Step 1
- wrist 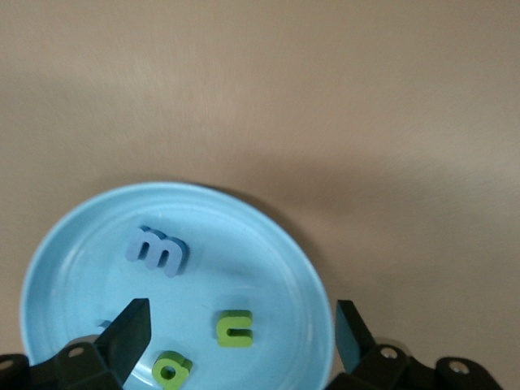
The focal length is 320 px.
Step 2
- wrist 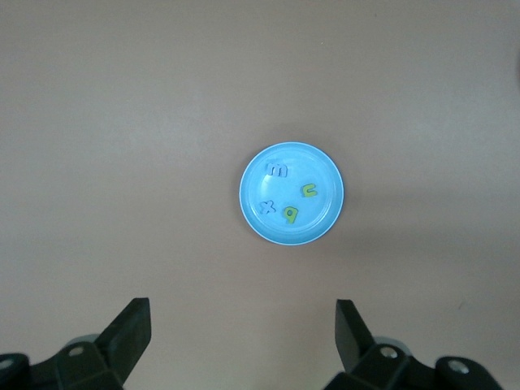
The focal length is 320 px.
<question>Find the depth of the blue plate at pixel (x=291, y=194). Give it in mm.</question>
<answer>About 625 mm.</answer>
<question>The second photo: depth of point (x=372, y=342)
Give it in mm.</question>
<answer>About 116 mm.</answer>
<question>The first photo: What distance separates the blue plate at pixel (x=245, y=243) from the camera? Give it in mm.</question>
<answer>About 205 mm.</answer>
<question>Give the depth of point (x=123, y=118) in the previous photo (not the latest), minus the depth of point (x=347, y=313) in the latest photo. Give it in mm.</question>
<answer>67 mm.</answer>
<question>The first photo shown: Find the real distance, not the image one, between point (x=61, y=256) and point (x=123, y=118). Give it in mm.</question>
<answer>About 98 mm.</answer>
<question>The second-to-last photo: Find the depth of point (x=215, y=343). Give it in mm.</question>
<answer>About 220 mm.</answer>
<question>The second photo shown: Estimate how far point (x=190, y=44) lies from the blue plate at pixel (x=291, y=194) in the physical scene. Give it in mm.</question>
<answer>About 349 mm.</answer>
